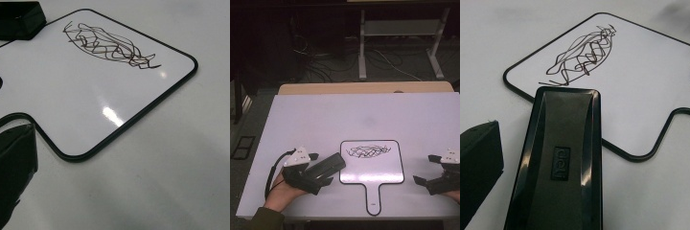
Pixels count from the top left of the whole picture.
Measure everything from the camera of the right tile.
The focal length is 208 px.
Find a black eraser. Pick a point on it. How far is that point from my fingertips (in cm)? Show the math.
Where the fingertips would meet: at (603, 126), depth ≈ 11.2 cm
Black eraser: at (561, 158), depth ≈ 12.3 cm
Ahead = object depth - fingertip depth = 12.3 - 11.2 = 1.1 cm
Right of the fingertips ≈ -2.4 cm
Down from the fingertips ≈ 1.9 cm
Distance = √(ahead² + right² + down²) = √(1.1² + (-2.4)² + 1.9²) = 3.3 cm
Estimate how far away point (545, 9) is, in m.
0.314
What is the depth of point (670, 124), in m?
0.186
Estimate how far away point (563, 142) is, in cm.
13.0
